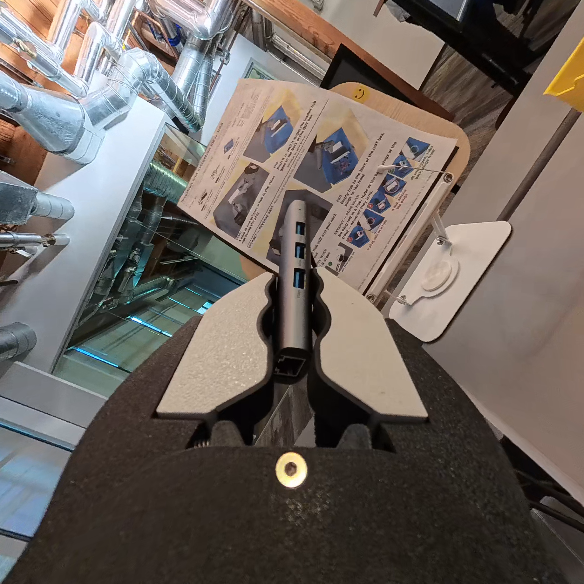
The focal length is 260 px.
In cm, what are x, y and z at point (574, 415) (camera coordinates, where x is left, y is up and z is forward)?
(-24.9, -10.9, 22.4)

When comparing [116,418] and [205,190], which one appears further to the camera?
[205,190]

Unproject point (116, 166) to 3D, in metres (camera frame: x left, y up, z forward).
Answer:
(1.650, 1.177, 2.407)

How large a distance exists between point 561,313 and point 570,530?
0.19 m

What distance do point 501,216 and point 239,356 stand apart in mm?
508

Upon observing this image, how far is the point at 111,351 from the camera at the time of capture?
409.3cm

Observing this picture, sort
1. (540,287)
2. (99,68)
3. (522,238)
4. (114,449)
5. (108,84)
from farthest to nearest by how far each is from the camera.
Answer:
1. (99,68)
2. (108,84)
3. (522,238)
4. (540,287)
5. (114,449)

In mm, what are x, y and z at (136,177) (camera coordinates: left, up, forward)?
(1487, 1095, 2455)

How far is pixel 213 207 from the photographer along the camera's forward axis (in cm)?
47.4

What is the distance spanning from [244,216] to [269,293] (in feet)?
1.17

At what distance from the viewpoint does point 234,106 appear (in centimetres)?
50.2

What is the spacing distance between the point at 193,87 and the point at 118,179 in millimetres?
1543

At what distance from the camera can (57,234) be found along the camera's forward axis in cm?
239.2

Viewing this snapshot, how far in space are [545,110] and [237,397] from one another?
0.68 meters

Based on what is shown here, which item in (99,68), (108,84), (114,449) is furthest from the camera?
(99,68)

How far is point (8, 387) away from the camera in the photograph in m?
2.60

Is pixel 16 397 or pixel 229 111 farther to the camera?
pixel 16 397

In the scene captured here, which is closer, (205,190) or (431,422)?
(431,422)

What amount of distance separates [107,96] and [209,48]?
1.58 metres

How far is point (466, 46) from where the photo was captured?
1.42 m

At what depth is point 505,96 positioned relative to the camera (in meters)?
1.90

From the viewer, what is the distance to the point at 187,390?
6.8 centimetres

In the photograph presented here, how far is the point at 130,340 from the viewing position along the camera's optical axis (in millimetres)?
4593
